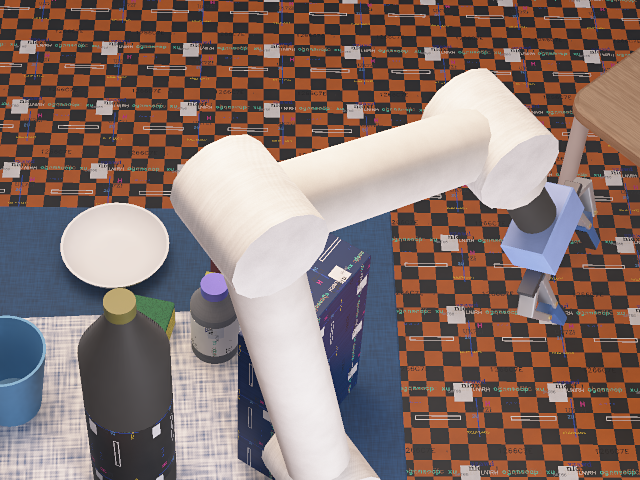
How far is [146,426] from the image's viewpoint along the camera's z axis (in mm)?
1551

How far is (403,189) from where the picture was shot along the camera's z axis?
1.252 metres

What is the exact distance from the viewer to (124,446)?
1.569 meters

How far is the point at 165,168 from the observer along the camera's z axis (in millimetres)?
3038

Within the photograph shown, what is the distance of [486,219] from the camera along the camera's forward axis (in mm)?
2994

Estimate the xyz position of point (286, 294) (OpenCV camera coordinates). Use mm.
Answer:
(-26, 42, 1221)

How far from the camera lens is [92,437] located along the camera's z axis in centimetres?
158.9

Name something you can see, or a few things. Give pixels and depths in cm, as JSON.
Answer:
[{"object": "bottle", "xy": [128, 393], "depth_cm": 149.6}]

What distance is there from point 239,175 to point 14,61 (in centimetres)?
214.6

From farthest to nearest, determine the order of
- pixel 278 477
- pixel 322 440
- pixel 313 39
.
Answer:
1. pixel 313 39
2. pixel 278 477
3. pixel 322 440

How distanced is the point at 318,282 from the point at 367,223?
0.362 metres

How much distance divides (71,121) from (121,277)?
51.23 inches

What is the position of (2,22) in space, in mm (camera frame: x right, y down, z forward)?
(-650, -445, 3264)

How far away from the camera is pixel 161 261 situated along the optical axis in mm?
1843

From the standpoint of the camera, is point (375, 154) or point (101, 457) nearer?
point (375, 154)

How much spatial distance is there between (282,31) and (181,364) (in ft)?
5.255

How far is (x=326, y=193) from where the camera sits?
118.9cm

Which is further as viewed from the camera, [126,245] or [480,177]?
[126,245]
